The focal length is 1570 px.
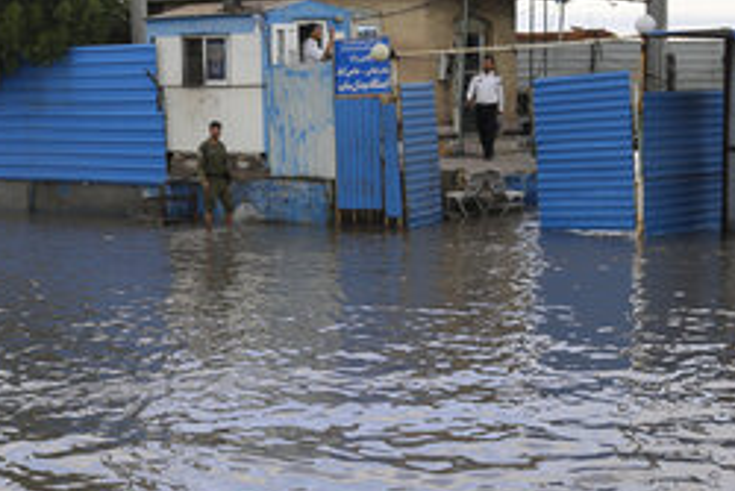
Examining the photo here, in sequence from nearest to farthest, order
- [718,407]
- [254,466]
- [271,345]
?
[254,466], [718,407], [271,345]

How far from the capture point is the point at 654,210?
63.6 feet

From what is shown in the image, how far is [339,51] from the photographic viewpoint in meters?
21.2

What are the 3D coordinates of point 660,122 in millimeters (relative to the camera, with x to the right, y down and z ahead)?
(3495, -1495, 19550)

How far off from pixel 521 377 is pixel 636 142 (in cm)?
911

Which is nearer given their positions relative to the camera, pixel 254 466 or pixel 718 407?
pixel 254 466

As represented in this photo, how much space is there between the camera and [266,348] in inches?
461

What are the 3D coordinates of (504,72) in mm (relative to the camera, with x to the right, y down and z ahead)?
(2803, -3607, 33192)

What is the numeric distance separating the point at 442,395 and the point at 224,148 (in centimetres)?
1276

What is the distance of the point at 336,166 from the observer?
21.4 meters

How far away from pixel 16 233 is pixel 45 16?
16.6ft

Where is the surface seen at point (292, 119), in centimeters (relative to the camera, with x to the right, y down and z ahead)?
(-105, -177, 2201)

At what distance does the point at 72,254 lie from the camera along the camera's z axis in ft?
62.0

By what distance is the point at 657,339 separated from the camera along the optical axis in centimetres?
1200

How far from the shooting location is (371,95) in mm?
20736

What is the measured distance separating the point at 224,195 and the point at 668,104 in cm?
612

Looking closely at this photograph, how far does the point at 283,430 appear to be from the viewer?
8900 mm

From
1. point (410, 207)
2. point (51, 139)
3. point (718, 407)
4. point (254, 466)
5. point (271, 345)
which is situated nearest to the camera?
point (254, 466)

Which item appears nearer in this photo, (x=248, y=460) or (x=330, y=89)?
(x=248, y=460)

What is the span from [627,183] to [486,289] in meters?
5.06

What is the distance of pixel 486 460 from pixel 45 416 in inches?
110

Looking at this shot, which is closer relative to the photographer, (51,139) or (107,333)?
(107,333)

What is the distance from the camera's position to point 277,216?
22143 mm
